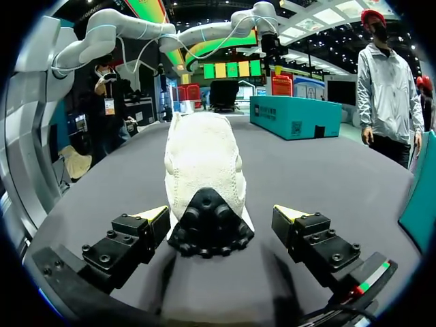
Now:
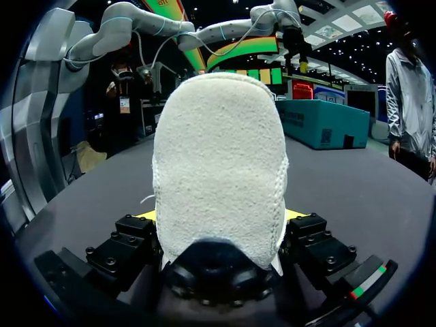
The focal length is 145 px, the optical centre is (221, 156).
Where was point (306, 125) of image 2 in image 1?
[277, 118]
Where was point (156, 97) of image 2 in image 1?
[136, 96]
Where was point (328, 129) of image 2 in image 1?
[298, 121]
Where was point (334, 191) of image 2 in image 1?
[298, 175]
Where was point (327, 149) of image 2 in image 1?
[298, 139]
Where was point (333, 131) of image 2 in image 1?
[303, 123]
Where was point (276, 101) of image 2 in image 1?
[252, 97]
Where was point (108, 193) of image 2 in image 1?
[109, 191]
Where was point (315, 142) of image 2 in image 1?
[285, 134]
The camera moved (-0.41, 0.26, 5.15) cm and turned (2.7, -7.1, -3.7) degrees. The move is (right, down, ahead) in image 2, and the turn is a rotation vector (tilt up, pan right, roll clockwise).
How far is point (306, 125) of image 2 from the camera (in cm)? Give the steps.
Same point in image 1: (277, 118)
Lens distortion: too large to triangulate
Depth ≈ 38.1 cm
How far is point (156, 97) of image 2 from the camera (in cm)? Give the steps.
Same point in image 1: (136, 96)
Lens distortion: too large to triangulate
Depth ≈ 204.5 cm
